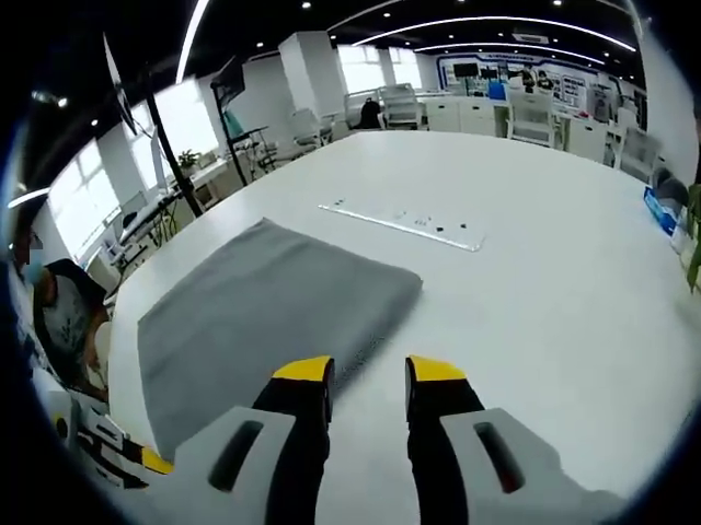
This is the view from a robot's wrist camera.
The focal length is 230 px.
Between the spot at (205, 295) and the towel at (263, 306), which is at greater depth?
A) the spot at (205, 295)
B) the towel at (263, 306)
A) the spot at (205, 295)
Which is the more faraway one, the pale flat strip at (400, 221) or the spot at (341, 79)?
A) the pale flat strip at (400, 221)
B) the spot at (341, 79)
B) the spot at (341, 79)
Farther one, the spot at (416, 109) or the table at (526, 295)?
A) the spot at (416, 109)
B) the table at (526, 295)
A) the spot at (416, 109)
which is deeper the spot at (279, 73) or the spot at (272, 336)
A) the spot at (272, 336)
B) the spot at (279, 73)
B) the spot at (279, 73)
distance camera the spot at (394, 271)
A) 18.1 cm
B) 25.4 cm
B) 25.4 cm
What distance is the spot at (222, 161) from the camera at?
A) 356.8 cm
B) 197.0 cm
B) 197.0 cm
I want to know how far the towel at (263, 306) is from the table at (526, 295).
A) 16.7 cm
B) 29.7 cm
B) 29.7 cm
